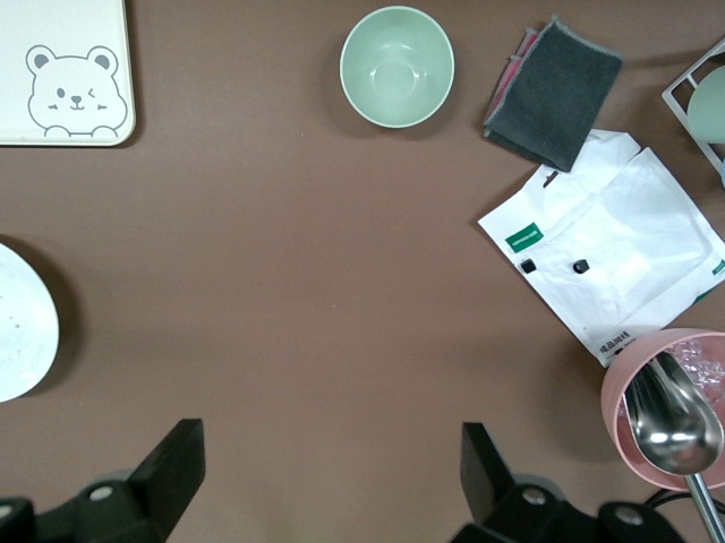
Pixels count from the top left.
Query: How far away from the viewer does the pink cup sit?
Result: Looks like 520 millimetres.
Query: the depth at the grey cloth?
Result: 496 millimetres or so.
Query: Let's figure out how wide the grey cloth is.
Result: 103 millimetres wide.
